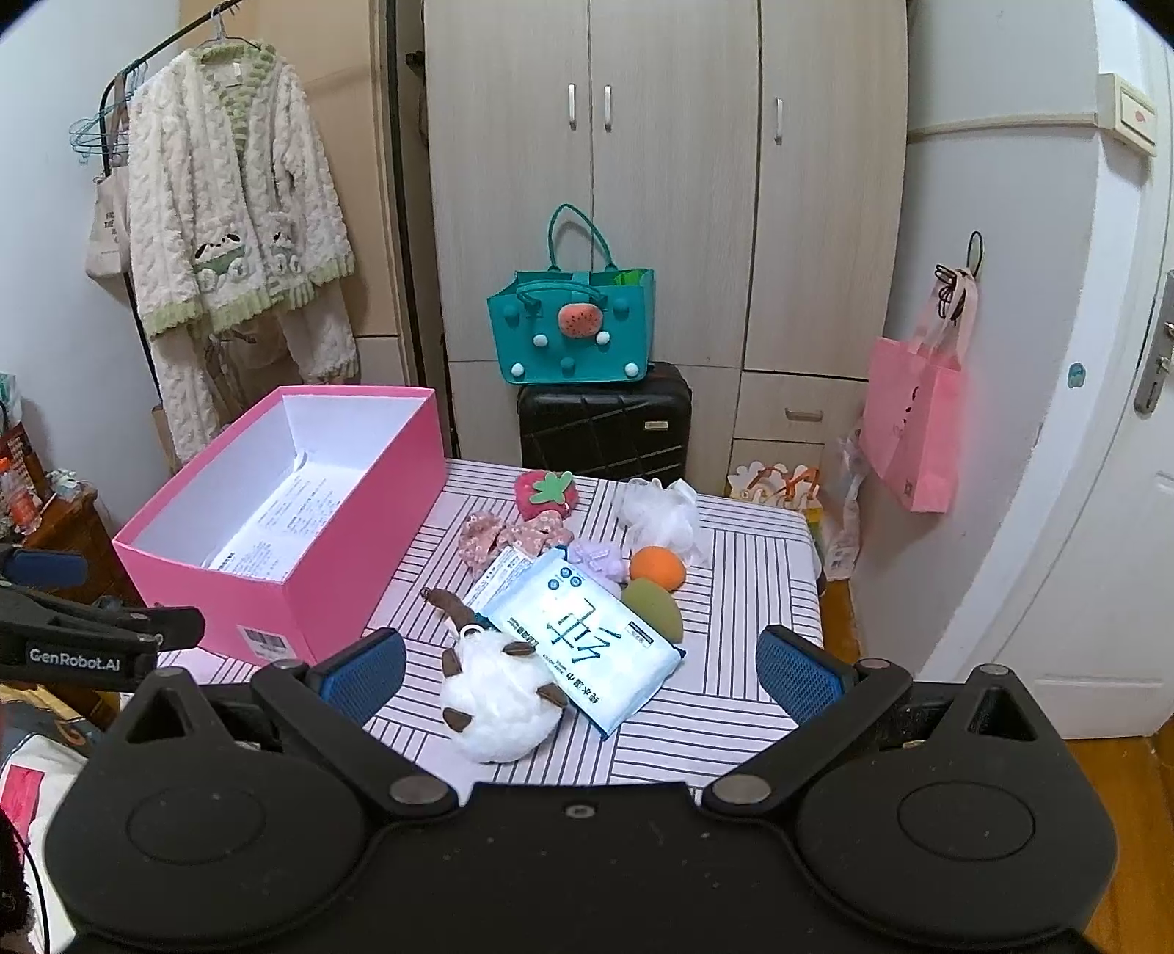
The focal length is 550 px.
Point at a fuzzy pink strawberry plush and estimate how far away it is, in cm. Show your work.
Position in the image: (540, 492)
Edge pixels: (514, 495), (577, 492)
Size in pixels = sqrt((577 - 514)^2 + (495 - 492)^2) = 63 px
Physical size ≈ 6.2 cm
Distance from the camera = focal length * physical size / size in pixels = 550 * 6.2 / 63 = 54.1 cm
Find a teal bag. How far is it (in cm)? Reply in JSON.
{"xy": [560, 326], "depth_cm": 101.3}
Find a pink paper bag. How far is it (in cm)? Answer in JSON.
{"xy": [910, 439], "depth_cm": 85.0}
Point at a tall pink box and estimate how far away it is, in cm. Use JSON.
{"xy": [287, 528], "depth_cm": 52.1}
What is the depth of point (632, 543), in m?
0.498
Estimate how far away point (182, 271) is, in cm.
75.9
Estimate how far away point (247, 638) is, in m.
0.350
